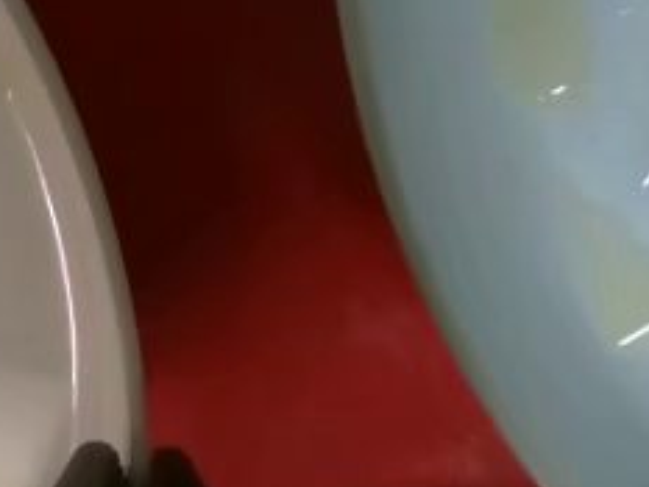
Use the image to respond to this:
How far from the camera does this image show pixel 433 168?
9.3cm

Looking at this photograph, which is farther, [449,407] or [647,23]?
[449,407]

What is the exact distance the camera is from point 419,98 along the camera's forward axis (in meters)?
0.090

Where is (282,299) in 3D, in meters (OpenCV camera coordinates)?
(-0.005, 0.006, 0.108)

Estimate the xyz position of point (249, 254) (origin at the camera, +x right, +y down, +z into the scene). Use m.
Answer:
(-0.009, 0.001, 0.106)

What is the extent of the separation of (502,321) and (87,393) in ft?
0.159

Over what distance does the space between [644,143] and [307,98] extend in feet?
0.108

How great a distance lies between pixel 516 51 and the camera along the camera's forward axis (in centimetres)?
8.8

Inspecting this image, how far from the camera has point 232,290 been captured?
0.353 feet

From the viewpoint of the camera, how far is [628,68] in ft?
0.297

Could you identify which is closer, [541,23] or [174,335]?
[541,23]

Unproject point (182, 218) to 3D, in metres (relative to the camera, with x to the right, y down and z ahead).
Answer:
(-0.017, -0.003, 0.105)

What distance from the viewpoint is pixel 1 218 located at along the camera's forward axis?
0.103 meters

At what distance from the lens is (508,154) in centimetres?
9.1

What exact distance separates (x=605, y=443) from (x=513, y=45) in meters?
0.042

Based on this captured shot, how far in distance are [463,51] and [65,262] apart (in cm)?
5.0

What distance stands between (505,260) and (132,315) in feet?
0.140

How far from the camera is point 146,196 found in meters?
0.104

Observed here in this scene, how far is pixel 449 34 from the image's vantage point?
88 millimetres

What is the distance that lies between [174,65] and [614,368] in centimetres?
5.5

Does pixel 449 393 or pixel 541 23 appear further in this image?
pixel 449 393
